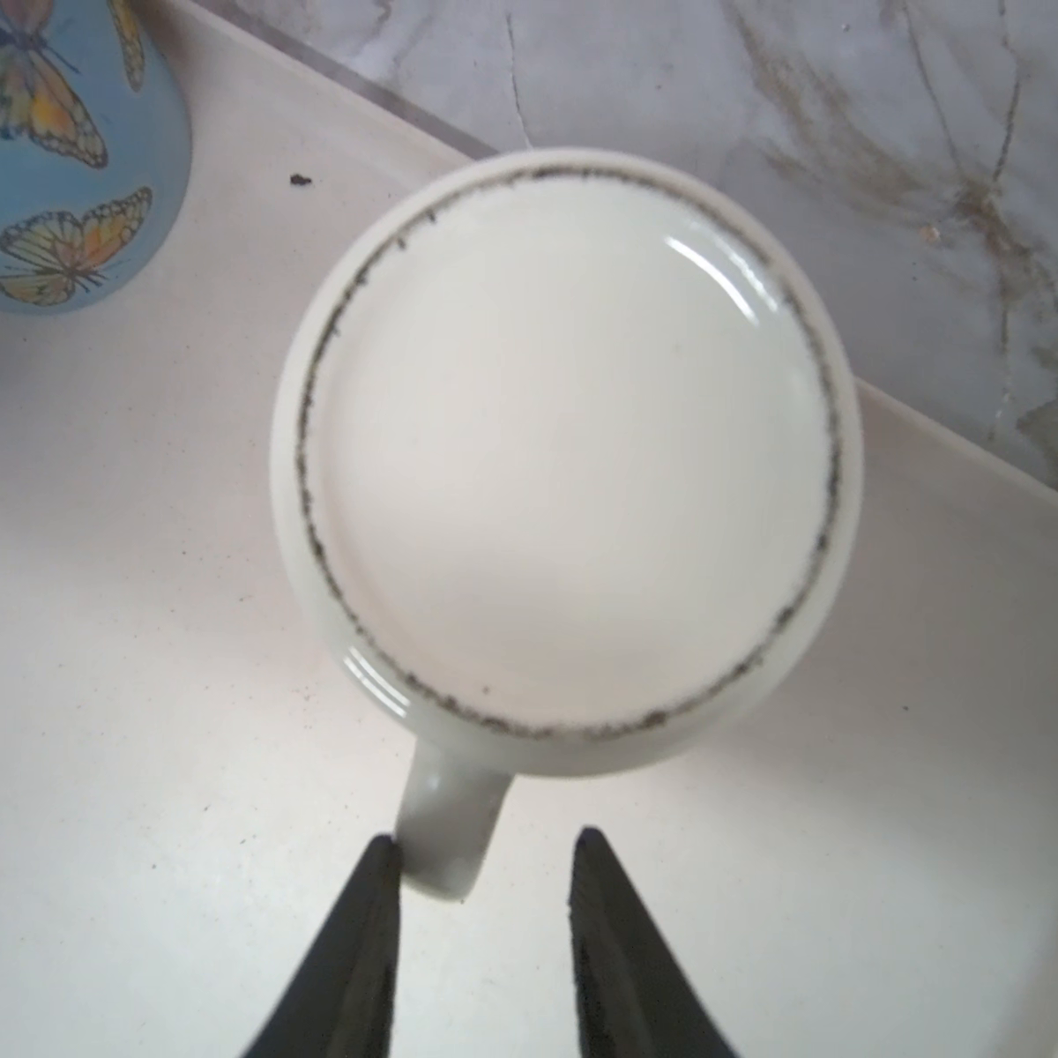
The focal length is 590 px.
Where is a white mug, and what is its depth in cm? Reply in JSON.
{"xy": [568, 457], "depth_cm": 7.6}
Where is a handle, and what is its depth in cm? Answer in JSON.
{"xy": [450, 802], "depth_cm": 9.0}
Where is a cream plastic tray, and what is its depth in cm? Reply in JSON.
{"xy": [27, 762], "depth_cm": 16.0}
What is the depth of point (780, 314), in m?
0.075
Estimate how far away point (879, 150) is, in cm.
15.9
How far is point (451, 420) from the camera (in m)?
0.078
